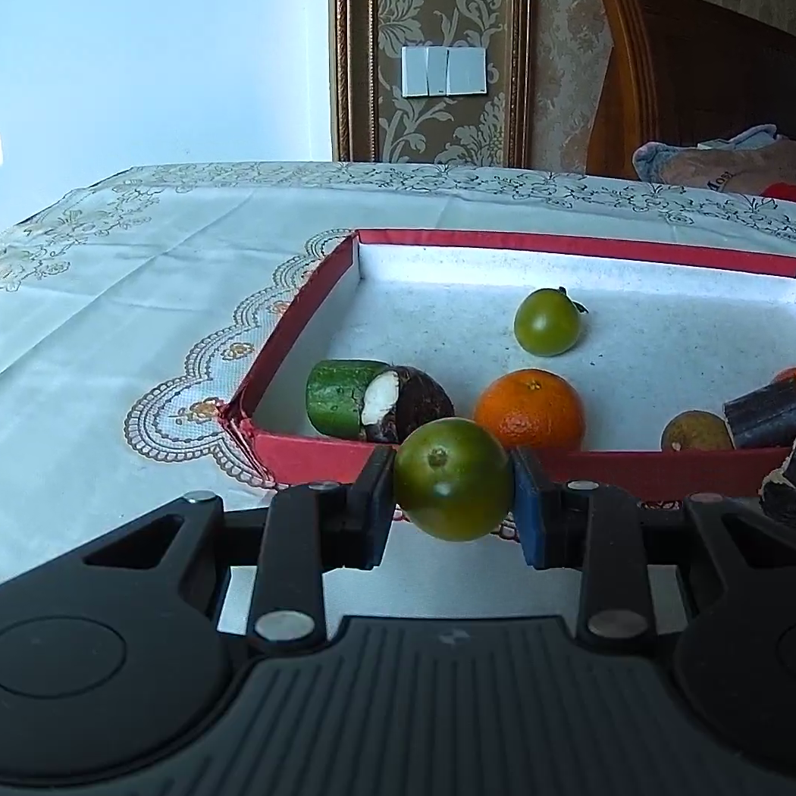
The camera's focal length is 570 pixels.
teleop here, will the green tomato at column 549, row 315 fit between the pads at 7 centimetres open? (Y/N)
Y
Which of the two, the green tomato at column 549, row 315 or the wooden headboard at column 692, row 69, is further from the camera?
The wooden headboard is further away.
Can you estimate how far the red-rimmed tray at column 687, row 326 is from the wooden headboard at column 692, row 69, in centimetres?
About 121.9 centimetres, straight-line.
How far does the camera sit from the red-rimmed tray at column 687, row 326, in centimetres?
Roughly 32.3 centimetres from the viewpoint.
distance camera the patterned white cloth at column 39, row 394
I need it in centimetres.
Maybe 24.7 centimetres.
